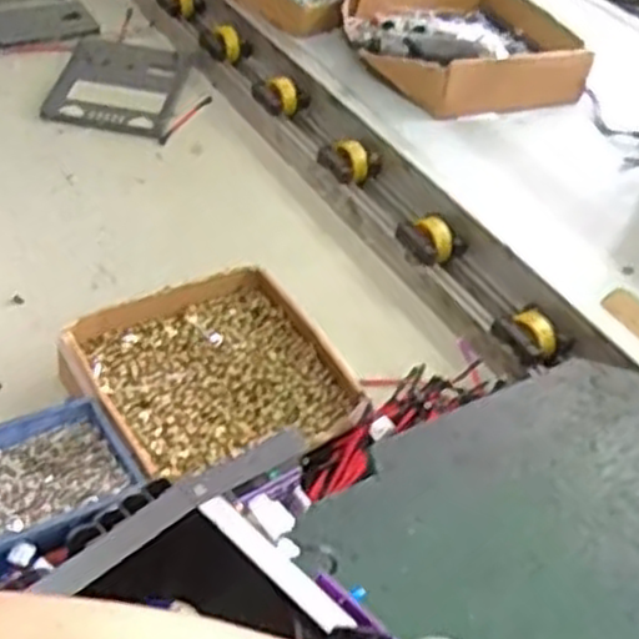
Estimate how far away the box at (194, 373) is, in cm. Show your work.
Endpoints: (71, 394), (310, 321)
True span ≈ 21.4 cm
Span in the image = √((310 - 71)² + (394 - 321)²) = 250 px
Focal length ≈ 910 px
Distance = focal length · true span / span in the image = 910 · 21.4 / 250 = 77.9 cm
